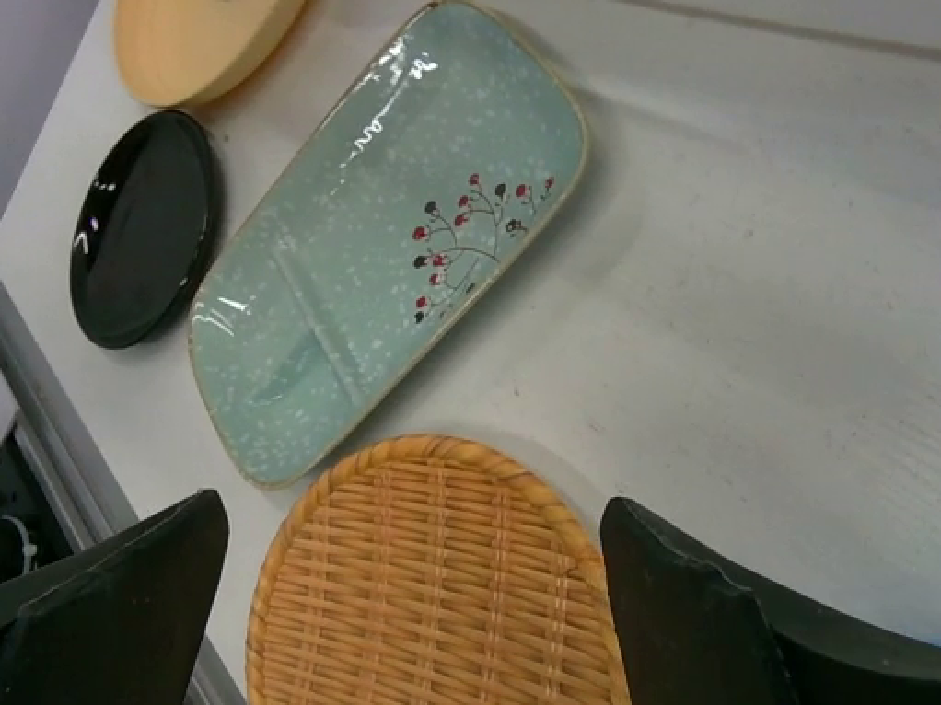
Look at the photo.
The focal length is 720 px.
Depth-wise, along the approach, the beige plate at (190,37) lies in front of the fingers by 40.5 centimetres.
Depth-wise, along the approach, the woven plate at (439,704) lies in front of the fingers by 1.0 centimetres.
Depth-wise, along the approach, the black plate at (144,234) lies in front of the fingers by 29.7 centimetres.
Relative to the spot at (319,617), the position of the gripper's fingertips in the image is higher.
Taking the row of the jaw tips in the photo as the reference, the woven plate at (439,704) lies below it.
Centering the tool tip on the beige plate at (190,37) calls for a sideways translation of 15.8 centimetres left.
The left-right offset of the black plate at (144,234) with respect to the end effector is 18.2 centimetres left.
